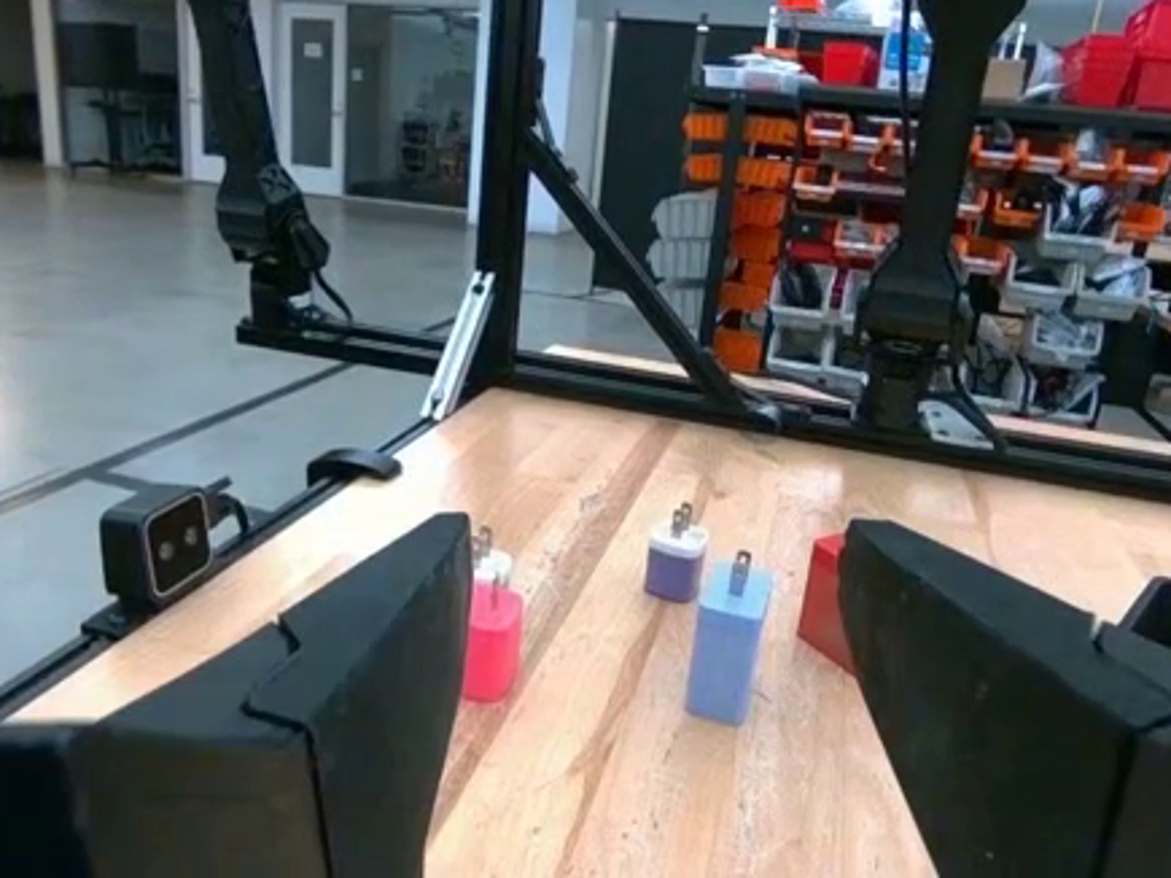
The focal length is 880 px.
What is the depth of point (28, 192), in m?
5.247
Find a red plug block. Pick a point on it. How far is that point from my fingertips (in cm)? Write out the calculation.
Where the fingertips would meet: at (649, 545), depth ≈ 10.9 cm
Red plug block: at (811, 626), depth ≈ 45.1 cm
Forward = object depth - fingertip depth = 45.1 - 10.9 = 34.2 cm
Right of the fingertips ≈ 11.7 cm
Down from the fingertips ≈ 10.0 cm
Distance = √(forward² + right² + down²) = √(34.2² + 11.7² + 10.0²) = 37.5 cm
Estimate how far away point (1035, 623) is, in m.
0.074
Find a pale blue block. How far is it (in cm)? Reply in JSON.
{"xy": [733, 612], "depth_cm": 37.4}
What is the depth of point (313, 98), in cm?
489.4
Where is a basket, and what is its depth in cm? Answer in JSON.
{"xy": [1169, 28], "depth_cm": 179.7}
